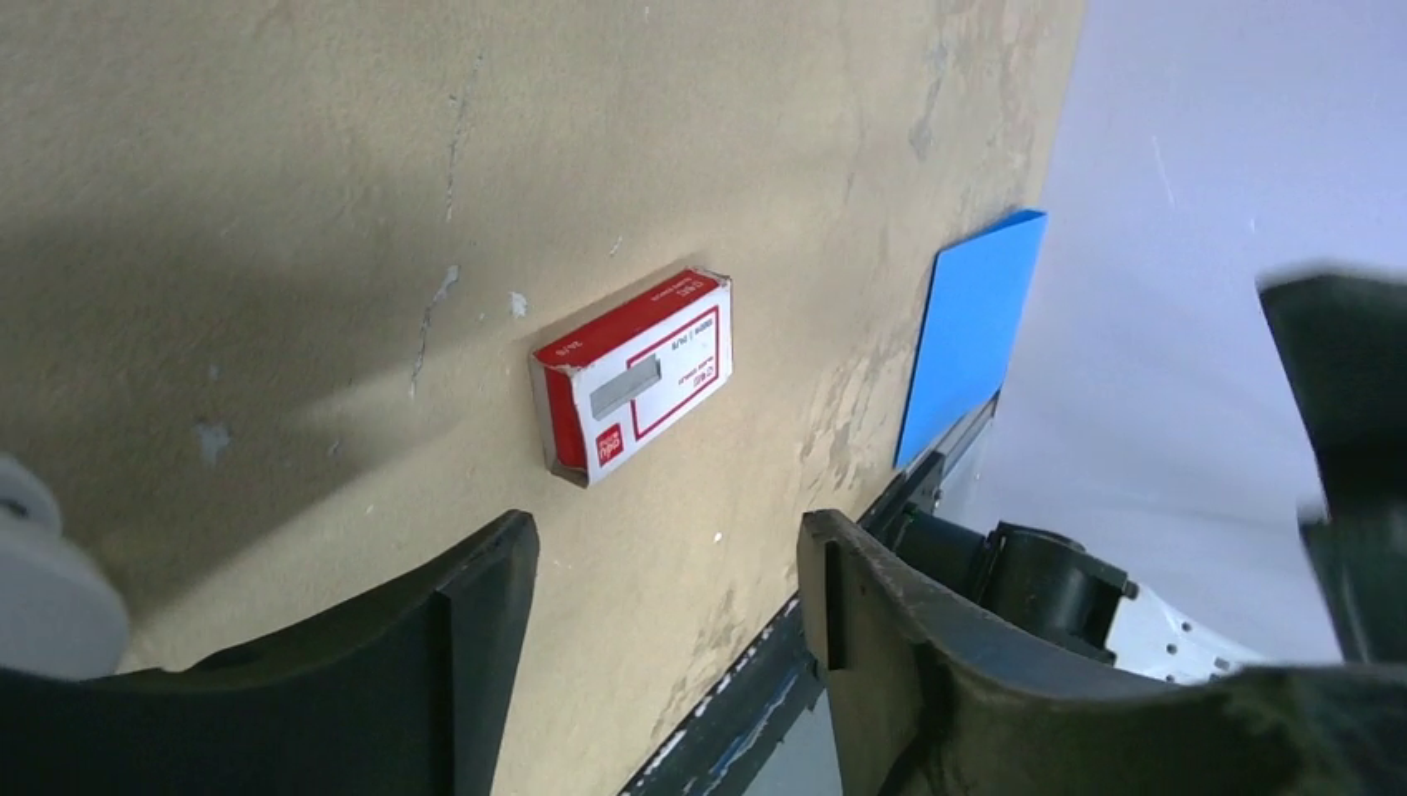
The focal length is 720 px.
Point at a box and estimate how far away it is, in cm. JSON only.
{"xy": [628, 372], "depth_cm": 19.3}
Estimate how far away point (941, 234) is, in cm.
44.4
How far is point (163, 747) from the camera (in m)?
0.048
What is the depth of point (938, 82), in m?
0.362
